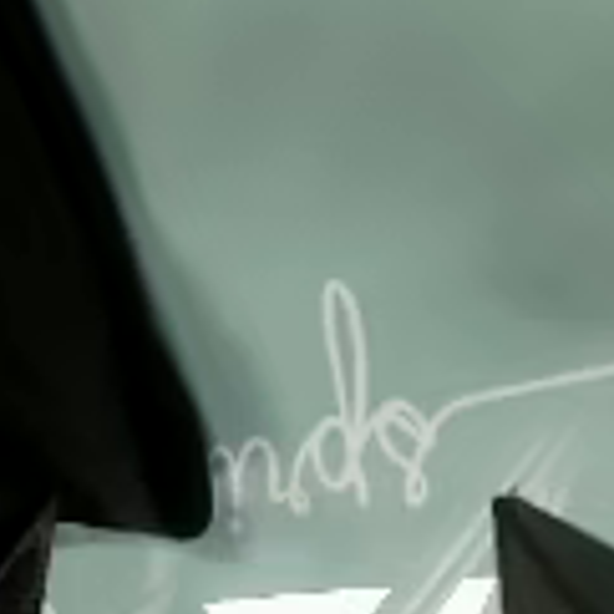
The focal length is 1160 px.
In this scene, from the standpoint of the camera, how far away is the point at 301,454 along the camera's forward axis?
0.243 m

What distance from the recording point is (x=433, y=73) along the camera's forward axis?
190mm

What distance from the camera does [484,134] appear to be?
0.190 meters

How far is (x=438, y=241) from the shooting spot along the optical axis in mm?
203

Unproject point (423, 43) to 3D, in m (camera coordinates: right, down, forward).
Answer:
(0.019, -0.043, 0.189)

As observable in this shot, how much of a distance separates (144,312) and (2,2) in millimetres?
70

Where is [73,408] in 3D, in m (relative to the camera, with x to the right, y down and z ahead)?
(-0.053, 0.023, 0.264)

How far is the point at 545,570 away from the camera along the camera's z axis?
171 millimetres

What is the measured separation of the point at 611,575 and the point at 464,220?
0.216ft

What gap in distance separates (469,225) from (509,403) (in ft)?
0.113

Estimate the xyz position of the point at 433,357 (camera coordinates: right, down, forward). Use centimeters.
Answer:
(2.3, 0.9, 21.4)

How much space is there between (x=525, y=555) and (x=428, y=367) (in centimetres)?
4.7

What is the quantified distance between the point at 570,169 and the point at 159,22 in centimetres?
8.0

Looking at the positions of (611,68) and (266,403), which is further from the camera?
(266,403)

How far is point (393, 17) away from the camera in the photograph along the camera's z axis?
0.621 feet

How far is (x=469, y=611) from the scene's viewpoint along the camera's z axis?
0.784 ft

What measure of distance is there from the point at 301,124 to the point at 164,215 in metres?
0.041

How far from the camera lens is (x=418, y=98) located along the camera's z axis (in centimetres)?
19.3

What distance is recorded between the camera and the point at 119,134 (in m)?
0.230

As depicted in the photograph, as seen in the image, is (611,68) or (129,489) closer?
(611,68)

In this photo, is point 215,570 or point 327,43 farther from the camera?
point 215,570
